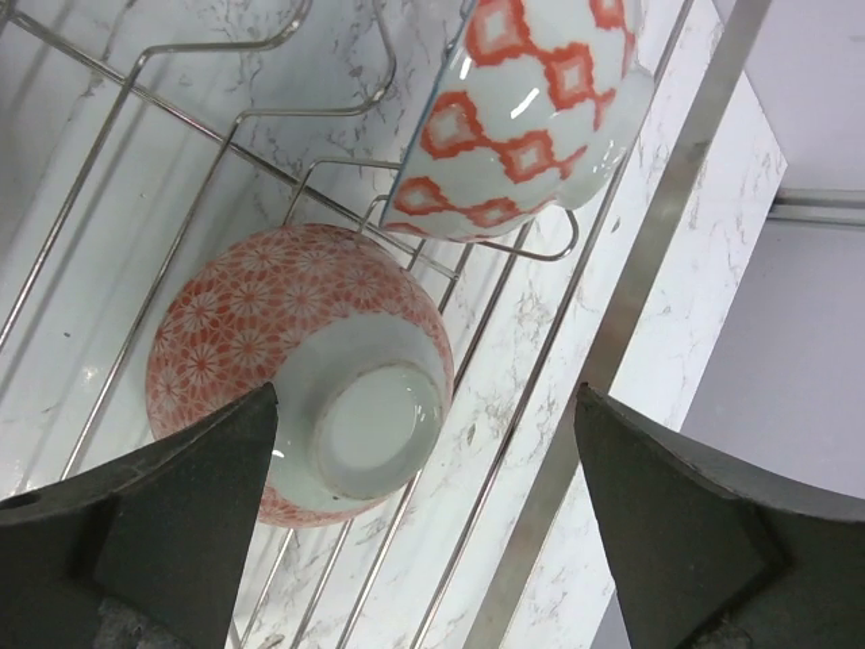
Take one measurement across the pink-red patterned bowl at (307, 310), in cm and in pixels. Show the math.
True size ≈ 9.7 cm
Edges: (190, 281), (422, 463)
Apparent size = √((422 − 190)² + (463 − 281)²) = 295 px
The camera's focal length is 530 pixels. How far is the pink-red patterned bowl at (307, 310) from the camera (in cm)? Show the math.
Depth = focal length × true size / apparent size = 530 × 9.7 / 295 = 17.4 cm
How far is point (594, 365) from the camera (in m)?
0.199
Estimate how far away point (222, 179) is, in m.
0.200
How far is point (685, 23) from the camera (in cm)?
35.8
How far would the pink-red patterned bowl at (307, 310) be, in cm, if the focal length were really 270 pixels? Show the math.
Depth = focal length × true size / apparent size = 270 × 9.7 / 295 = 8.9 cm
